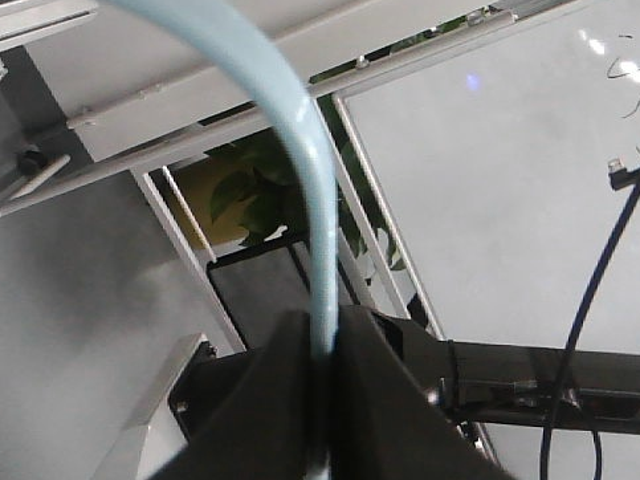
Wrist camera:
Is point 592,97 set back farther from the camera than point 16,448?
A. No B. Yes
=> A
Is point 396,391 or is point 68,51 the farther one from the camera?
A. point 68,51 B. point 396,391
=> A
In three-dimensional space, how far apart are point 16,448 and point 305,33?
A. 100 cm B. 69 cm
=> A
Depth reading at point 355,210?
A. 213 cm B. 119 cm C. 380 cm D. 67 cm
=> B
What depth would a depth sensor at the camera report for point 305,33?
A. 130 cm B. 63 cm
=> A
